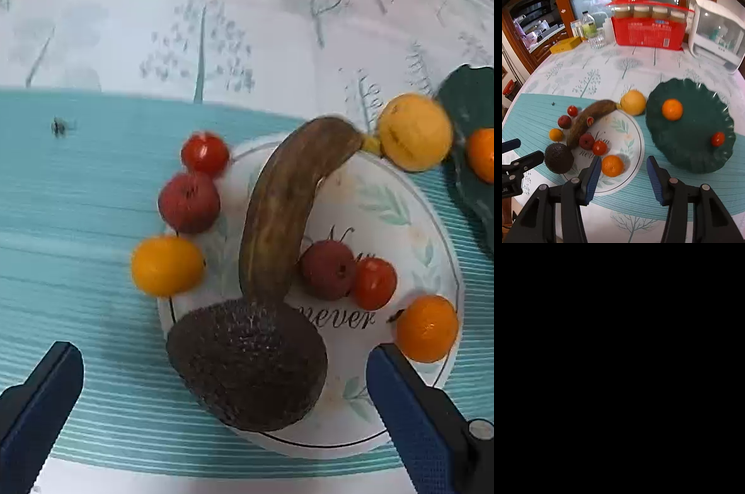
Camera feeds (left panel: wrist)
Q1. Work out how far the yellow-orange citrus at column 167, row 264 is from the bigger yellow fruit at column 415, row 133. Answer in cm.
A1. 17.5 centimeters

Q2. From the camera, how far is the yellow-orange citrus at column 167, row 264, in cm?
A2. 18.4 centimeters

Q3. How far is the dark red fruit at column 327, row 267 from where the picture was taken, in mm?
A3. 196 millimeters

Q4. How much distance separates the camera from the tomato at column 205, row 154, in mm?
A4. 215 millimeters

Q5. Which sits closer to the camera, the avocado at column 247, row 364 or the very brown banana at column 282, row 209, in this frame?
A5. the avocado

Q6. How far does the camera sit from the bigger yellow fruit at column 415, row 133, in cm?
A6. 22.0 centimeters

